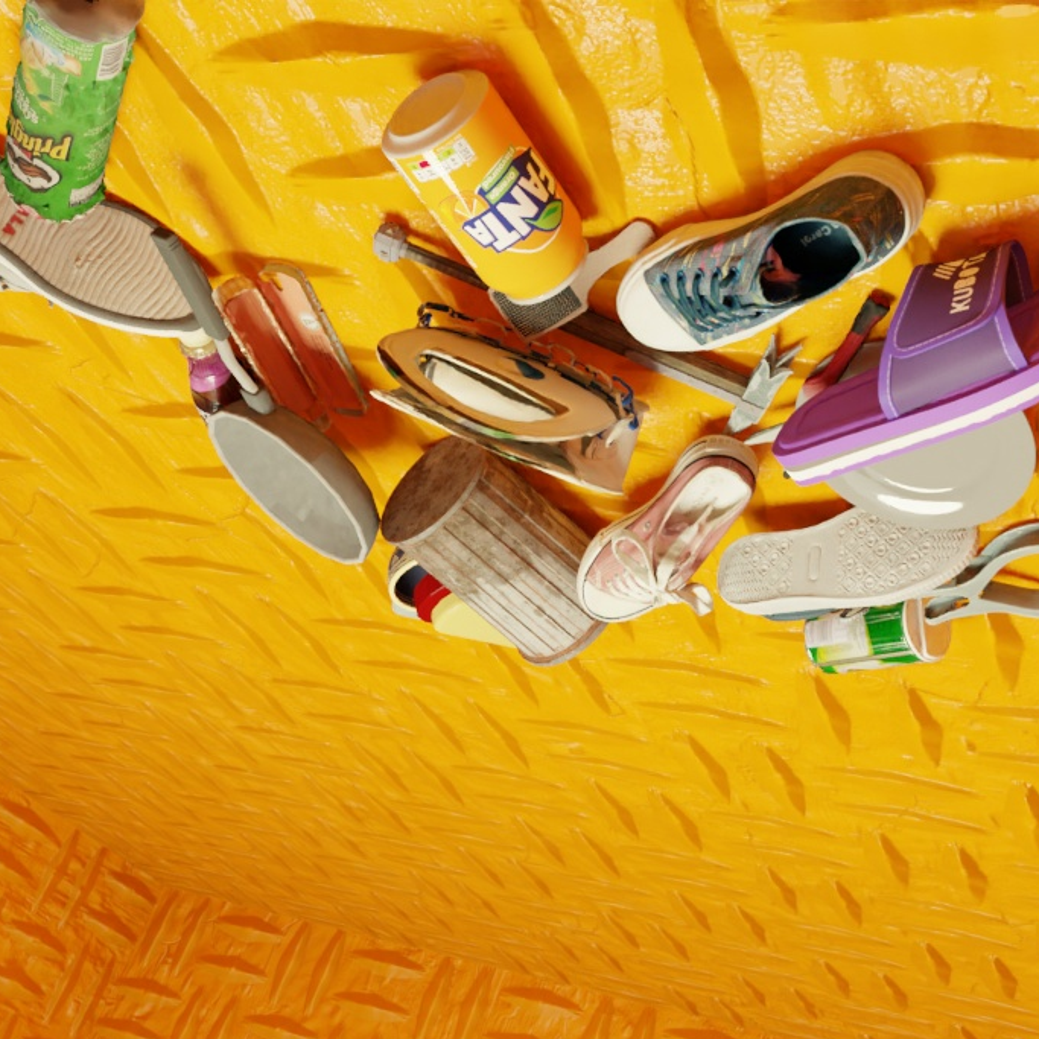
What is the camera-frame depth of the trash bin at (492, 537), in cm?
127.1
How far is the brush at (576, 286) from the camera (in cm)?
97.0
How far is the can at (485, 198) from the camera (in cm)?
90.3
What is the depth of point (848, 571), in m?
1.105
